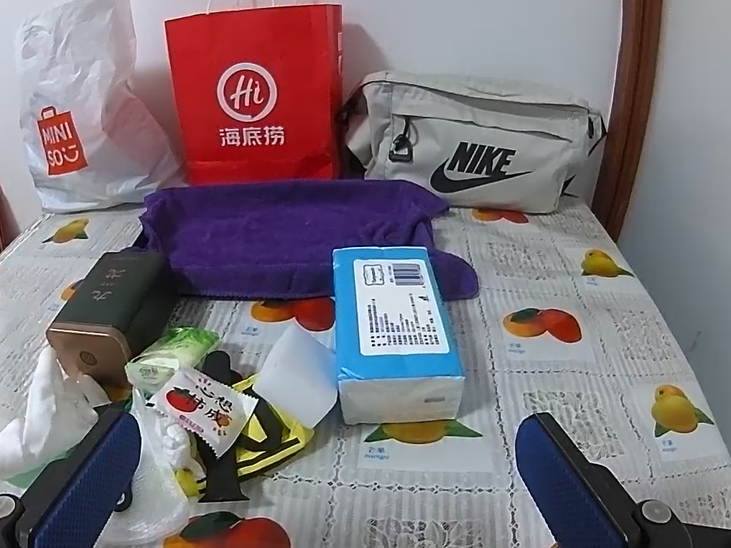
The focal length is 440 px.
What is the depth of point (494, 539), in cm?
23.9
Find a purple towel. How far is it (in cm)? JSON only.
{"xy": [277, 240], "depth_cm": 52.7}
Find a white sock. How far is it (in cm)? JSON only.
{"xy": [47, 420], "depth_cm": 26.5}
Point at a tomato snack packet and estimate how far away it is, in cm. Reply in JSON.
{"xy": [205, 406], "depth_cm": 28.8}
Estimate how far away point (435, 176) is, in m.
0.572
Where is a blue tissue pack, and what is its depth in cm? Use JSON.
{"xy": [396, 330], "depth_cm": 32.0}
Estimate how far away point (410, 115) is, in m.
0.554
